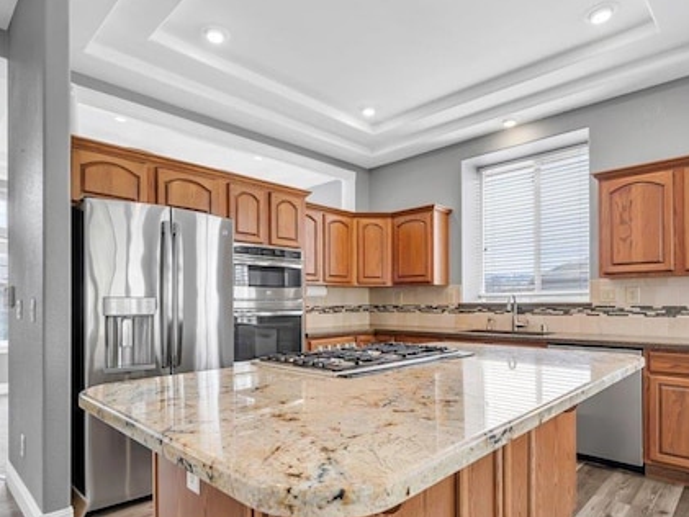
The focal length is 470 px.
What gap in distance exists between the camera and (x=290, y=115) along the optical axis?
4382mm

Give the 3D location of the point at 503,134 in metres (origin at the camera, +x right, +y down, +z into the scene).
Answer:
(1.51, -1.16, 4.50)

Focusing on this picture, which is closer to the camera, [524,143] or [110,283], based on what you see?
[110,283]

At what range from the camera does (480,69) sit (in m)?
3.68

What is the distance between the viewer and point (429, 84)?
12.9 ft

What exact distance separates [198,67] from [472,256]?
3047mm

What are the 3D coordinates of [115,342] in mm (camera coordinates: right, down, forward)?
(-1297, 483, 2661)

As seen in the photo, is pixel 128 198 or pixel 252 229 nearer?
pixel 128 198

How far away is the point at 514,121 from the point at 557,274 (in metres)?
1.43

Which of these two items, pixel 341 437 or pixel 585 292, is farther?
pixel 585 292

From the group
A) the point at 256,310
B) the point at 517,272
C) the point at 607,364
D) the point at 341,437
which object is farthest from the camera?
the point at 517,272

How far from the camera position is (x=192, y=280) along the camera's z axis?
3042 millimetres

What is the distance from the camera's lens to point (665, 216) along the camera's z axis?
10.6 ft

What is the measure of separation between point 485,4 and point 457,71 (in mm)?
825

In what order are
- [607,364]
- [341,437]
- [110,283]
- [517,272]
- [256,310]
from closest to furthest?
[341,437] < [607,364] < [110,283] < [256,310] < [517,272]

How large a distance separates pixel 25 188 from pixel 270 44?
1817mm

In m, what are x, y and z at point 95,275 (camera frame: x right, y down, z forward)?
(-1.37, 0.10, 2.62)

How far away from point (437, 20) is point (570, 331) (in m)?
2.64

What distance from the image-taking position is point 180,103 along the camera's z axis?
3956 millimetres

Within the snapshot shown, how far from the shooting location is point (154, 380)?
152cm

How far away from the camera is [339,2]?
9.54ft

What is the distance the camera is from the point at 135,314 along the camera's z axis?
2.74 m

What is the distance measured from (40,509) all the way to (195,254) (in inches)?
62.5
